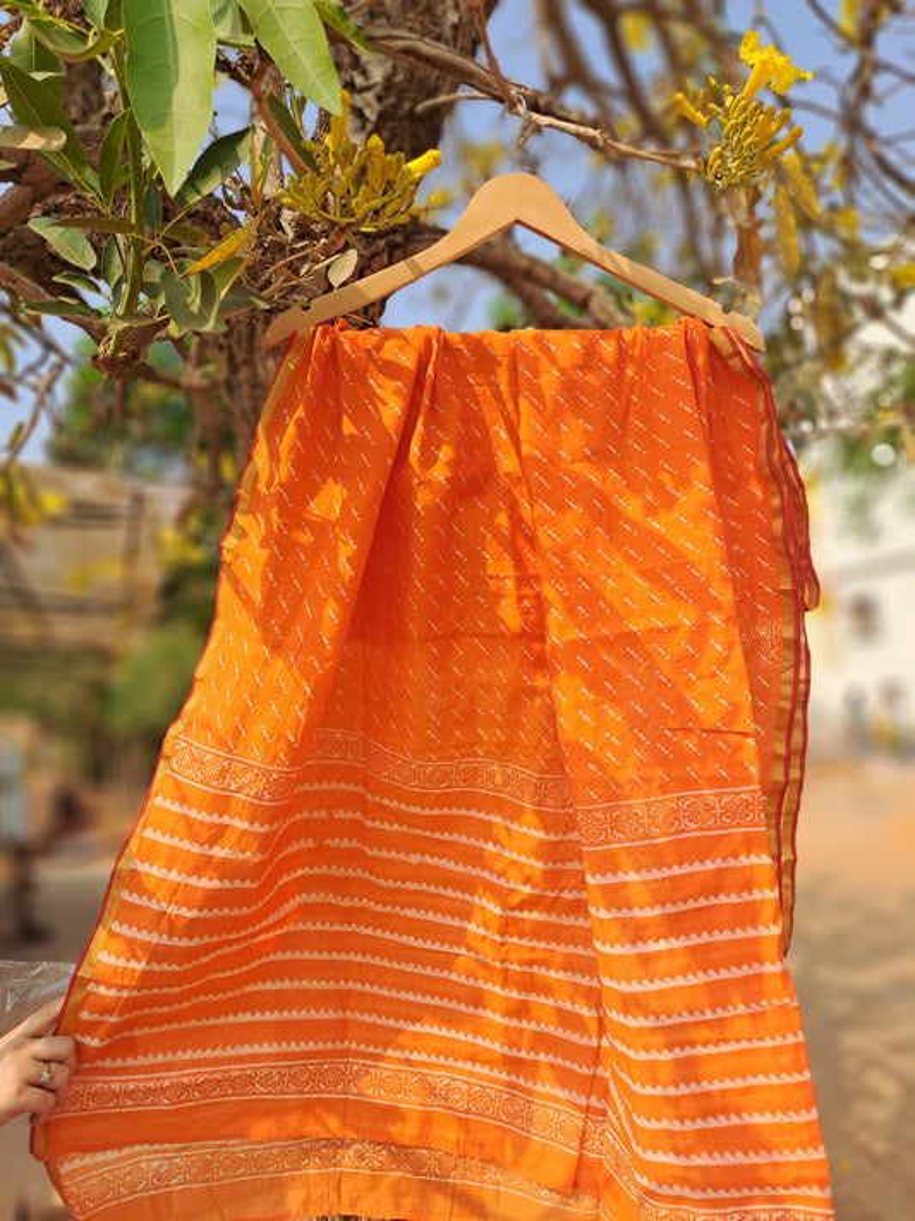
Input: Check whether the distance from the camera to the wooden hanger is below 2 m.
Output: yes
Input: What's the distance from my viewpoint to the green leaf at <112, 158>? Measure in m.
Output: approximately 1.15 m
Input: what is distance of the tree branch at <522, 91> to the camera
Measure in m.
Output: approximately 1.43 m
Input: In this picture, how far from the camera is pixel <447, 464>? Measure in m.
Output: approximately 1.37 m
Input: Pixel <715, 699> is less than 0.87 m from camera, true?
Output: no
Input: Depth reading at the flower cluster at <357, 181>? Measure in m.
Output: approximately 1.27 m
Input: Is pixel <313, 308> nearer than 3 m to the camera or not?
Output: yes
